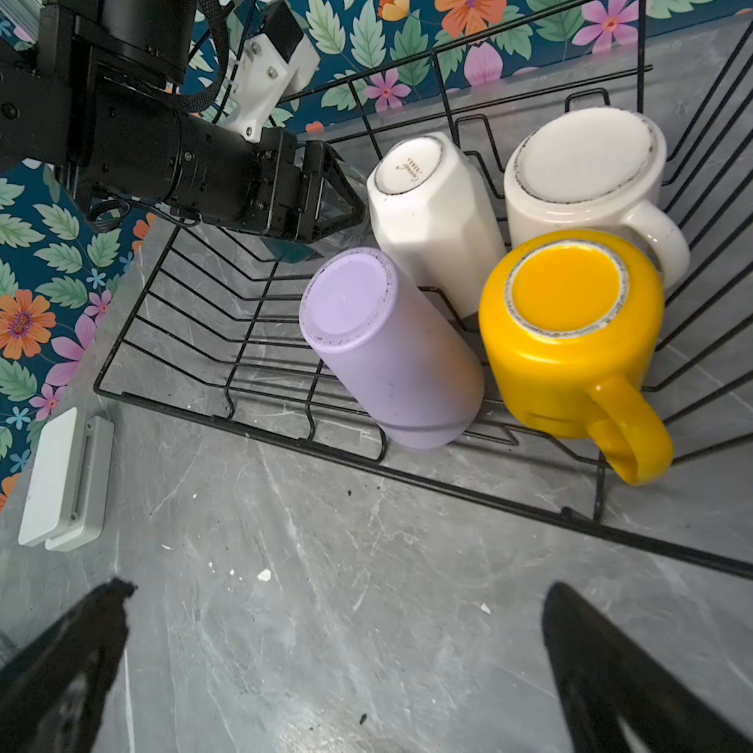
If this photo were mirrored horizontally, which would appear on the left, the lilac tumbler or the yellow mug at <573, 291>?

The yellow mug

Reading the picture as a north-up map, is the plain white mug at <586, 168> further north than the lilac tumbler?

Yes

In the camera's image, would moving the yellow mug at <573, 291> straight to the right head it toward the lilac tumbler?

No

